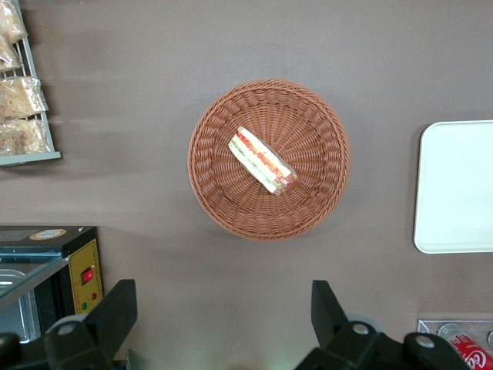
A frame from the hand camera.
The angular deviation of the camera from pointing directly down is 11°.
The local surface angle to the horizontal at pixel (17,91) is 5°.
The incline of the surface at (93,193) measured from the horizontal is 0°.
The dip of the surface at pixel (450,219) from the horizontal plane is 0°.
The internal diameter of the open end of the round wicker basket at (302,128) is 27.5 centimeters.
